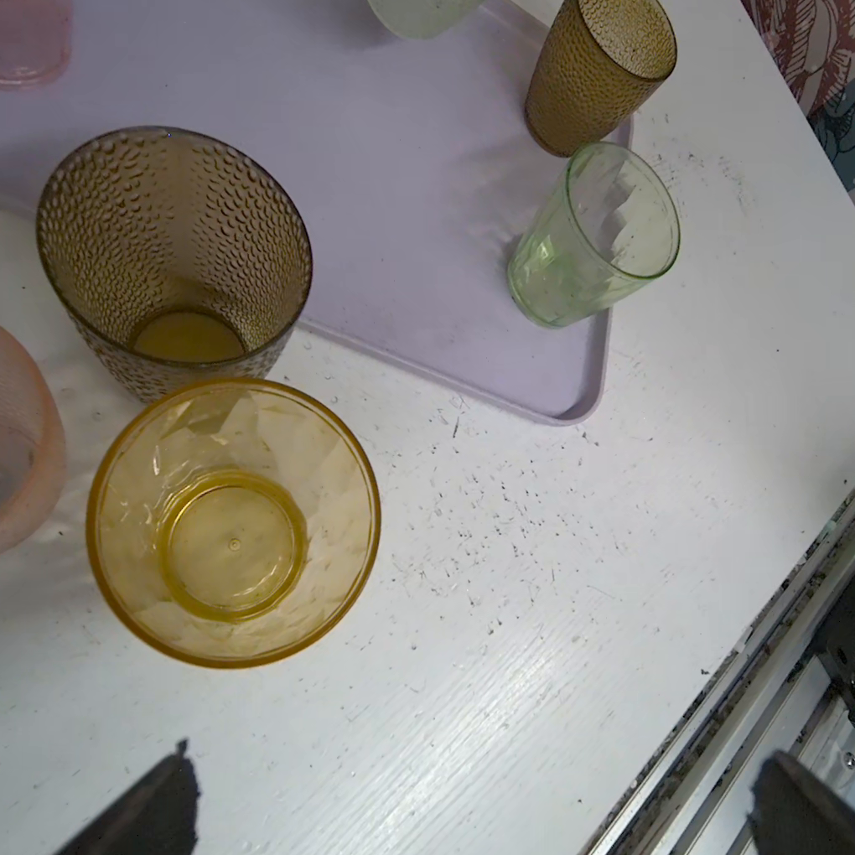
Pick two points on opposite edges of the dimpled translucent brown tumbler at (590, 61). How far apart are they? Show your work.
True span ≈ 6.8 cm
Opposite edges: (547, 38), (650, 94)
Apparent span = √((650 - 547)² + (94 - 38)²) = 117 px
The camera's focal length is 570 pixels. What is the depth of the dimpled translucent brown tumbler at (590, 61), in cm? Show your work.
Distance from the camera = focal length · true span / apparent span = 570 · 6.8 / 117 = 33.1 cm
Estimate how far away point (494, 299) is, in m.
0.340
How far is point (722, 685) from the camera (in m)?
0.372
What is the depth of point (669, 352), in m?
0.399
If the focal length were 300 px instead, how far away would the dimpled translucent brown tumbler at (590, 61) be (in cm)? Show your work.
Distance from the camera = focal length · true span / apparent span = 300 · 6.8 / 117 = 17.4 cm
